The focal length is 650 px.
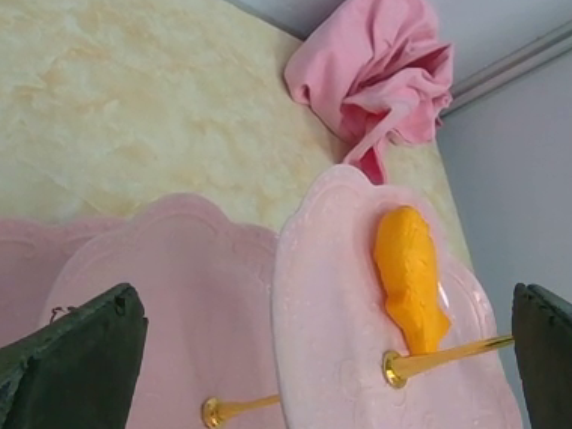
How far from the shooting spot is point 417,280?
0.25 m

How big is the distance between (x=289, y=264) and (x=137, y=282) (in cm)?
10.7

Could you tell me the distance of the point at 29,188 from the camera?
402 mm

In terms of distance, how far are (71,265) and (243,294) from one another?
0.360ft

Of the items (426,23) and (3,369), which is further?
(426,23)

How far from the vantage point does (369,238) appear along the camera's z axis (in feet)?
0.85

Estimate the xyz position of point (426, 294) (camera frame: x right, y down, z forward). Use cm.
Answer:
(5.6, 3.2, 25.4)

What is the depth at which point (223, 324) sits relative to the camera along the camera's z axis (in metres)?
0.33

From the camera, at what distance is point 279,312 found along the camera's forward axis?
7.86 inches

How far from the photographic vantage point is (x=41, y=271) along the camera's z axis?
376 millimetres

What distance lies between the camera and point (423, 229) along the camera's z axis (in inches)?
10.43

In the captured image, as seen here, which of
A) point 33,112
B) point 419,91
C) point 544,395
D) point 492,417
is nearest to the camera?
point 544,395

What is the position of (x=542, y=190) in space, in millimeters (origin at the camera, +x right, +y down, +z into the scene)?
(347, -33, 856)

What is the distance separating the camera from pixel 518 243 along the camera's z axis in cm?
87.0

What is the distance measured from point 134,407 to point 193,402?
0.03m

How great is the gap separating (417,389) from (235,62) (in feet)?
1.41

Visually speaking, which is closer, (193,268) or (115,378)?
(115,378)

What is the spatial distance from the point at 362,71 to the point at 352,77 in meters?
0.02

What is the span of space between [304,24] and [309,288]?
578mm

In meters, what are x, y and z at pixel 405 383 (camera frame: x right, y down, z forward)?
(0.045, 0.064, 0.243)

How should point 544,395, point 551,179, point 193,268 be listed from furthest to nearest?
point 551,179
point 193,268
point 544,395

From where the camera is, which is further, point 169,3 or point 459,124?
point 459,124

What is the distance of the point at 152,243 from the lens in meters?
0.30
